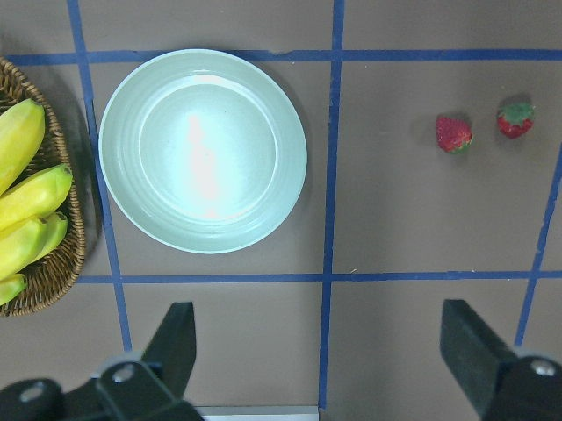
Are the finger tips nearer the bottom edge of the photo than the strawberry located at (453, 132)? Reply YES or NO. YES.
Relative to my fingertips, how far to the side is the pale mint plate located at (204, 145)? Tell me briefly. About 10.0 cm to the left, I think.
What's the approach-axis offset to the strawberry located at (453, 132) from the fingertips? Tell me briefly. Roughly 25.0 cm.
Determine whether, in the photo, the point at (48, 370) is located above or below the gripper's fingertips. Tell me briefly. The point at (48, 370) appears below the gripper's fingertips in the photo.
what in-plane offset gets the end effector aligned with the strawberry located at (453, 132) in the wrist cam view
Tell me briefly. Correction is 13.9 cm to the right and 6.3 cm up.
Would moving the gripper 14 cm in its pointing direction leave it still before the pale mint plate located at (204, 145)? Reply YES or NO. YES.
